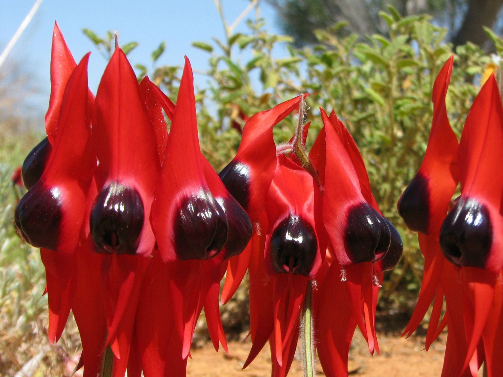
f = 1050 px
(1) How far does the red petal at [126, 140] lie from the point of view of this shot (mm)? Leave out the unit.
Solution: 235
(2) Is it the case that the spot at [292, 153] is closer to the camera than the sturt's desert pea flower at [129, 226]?
Solution: Nope
(3) Need depth of the spot at [282, 186] from the camera. I need it in mm. Leave out the unit.
Solution: 257
(4) From where this photo was taken, how far away is the spot at [147, 210] (mm)? Leave out the unit.
Solution: 235
(5) How far off is the spot at [287, 298] from whoever took this picture (mm)? Leave out the unit.
Solution: 259
